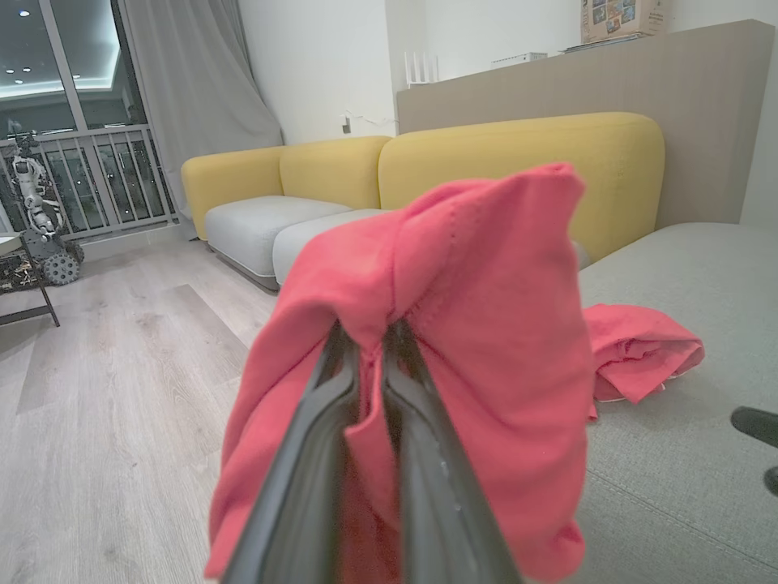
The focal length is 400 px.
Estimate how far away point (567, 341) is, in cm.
9.1
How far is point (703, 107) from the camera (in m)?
1.08
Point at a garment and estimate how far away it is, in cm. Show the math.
Location: (648, 349)
Opposite edges: (644, 307), (644, 397)
Size in the image = 397 − 307 = 90 px
Physical size ≈ 10.2 cm
Distance = focal length × physical size / size in the image = 400 × 10.2 / 90 = 45.3 cm
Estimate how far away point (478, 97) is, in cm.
172.7
